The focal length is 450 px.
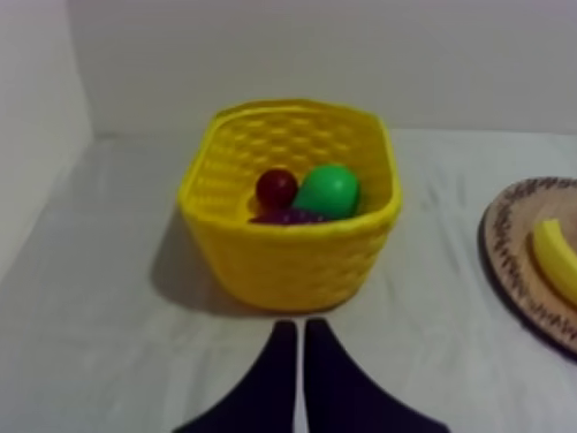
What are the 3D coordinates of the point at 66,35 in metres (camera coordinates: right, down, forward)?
(-0.343, -0.281, 0.585)

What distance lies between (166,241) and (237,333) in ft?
0.519

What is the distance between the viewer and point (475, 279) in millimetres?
420

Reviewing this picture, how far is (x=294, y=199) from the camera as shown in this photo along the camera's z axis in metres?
0.471

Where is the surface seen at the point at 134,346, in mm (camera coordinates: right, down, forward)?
(-139, 117, 373)

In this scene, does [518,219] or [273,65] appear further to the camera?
[273,65]

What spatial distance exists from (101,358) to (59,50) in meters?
0.464

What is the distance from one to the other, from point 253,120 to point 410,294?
0.856 feet

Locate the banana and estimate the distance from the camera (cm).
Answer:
(574, 267), 37.7 cm

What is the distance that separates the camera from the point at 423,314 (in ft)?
1.277

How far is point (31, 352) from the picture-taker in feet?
1.183

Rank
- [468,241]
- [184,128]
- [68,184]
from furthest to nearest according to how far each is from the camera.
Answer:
[184,128] → [68,184] → [468,241]

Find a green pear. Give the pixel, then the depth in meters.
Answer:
(327, 190), 0.442 meters

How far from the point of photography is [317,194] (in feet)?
1.459

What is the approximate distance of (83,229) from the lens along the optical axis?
50.9 cm

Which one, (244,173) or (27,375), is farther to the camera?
(244,173)

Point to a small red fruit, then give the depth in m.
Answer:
(275, 188), 0.484 m

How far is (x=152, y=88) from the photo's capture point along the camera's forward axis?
2.172ft

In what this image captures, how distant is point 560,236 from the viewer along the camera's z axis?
416 millimetres

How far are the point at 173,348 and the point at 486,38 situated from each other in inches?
24.05
